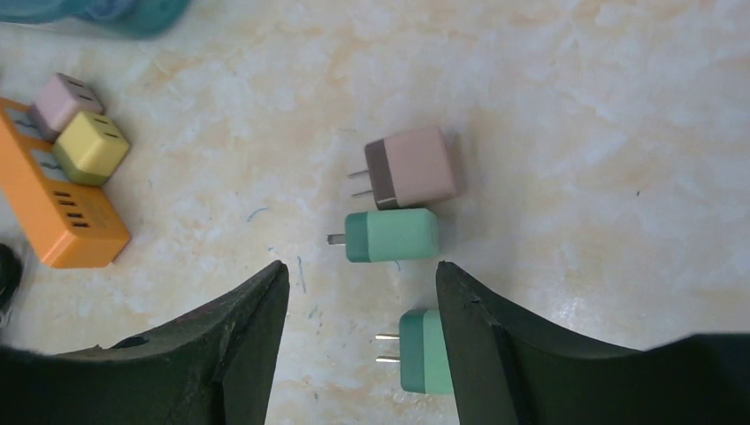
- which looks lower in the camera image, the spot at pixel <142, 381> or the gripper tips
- the spot at pixel <142, 381>
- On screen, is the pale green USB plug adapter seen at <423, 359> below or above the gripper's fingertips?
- below
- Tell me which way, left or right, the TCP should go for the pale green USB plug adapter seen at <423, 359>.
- right
